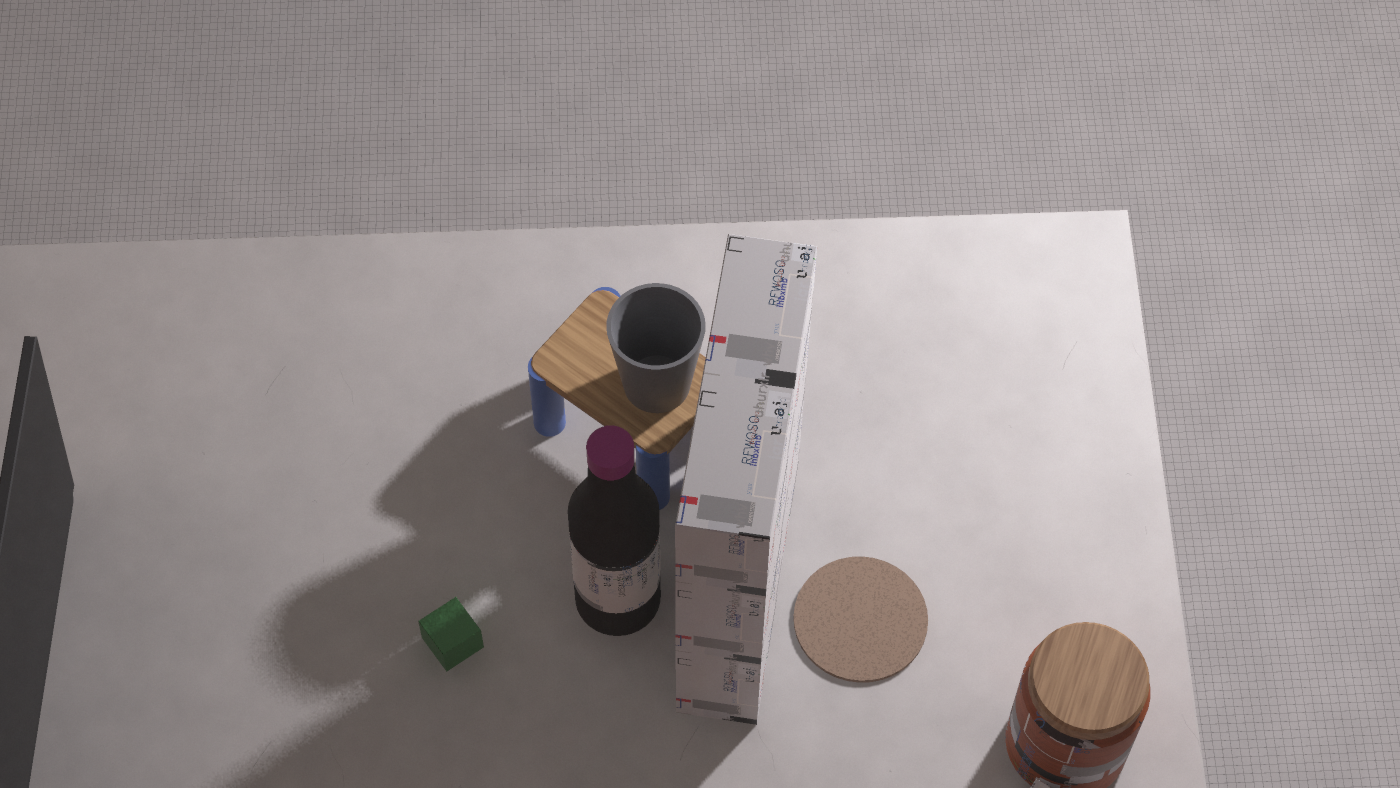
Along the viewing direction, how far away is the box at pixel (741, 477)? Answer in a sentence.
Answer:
The range from the camera to the box at pixel (741, 477) is 5.1 ft.
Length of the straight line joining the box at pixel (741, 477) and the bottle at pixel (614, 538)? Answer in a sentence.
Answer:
The estimated distance from the bottle at pixel (614, 538) to the box at pixel (741, 477) is 0.6 ft.
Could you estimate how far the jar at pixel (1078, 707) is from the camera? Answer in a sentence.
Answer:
From the lens, the jar at pixel (1078, 707) is about 5.5 ft away.
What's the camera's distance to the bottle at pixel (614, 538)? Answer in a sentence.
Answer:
The bottle at pixel (614, 538) appears at a camera distance of 5.6 ft.
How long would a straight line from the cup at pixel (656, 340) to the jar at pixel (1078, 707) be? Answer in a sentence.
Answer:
Taking depth into account, the cup at pixel (656, 340) and the jar at pixel (1078, 707) are 1.3 ft apart.
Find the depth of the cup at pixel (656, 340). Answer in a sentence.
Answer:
Looking through the camera, the cup at pixel (656, 340) is about 6.0 ft away.
